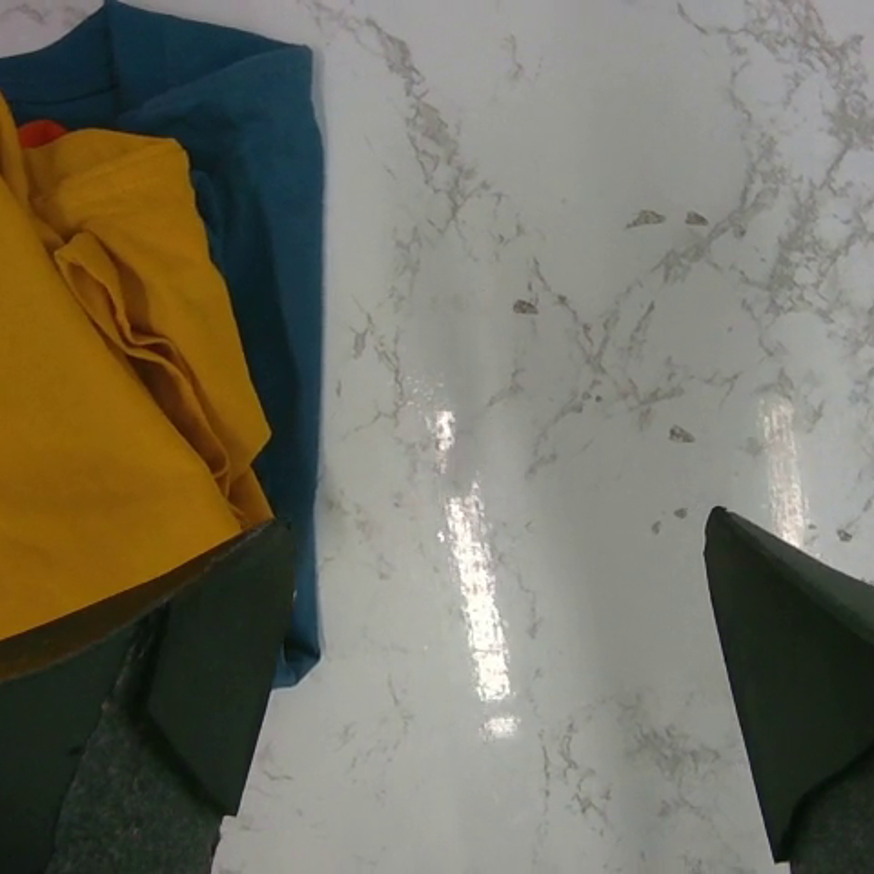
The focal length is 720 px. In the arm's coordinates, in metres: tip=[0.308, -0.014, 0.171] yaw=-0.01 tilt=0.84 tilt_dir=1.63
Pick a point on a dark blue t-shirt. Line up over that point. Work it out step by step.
Dark blue t-shirt: at (217, 90)
Going straight down, the gripper lands at: (530, 466)
Gap right in the image ≈ -0.118 m
Gap up in the image ≈ 0.149 m
Image right, in the arm's axes = (cos(yaw), sin(yaw)) = (cos(-0.01), sin(-0.01)) = (1.000, -0.010)
Image up, in the arm's axes = (-sin(yaw), cos(yaw)) = (0.010, 1.000)
Move = gap right × image right + gap up × image up = -0.118 × (1.000, -0.010) + 0.149 × (0.010, 1.000) = (-0.117, 0.150) m
Target = tip + move = (0.308, -0.014) + (-0.117, 0.150) = (0.191, 0.136) m
Distance to move = √((-0.117)² + 0.150²) = 0.190 m
Lined up to begin with (within 0.02 m)? 0.190 ≥ 0.02, so no
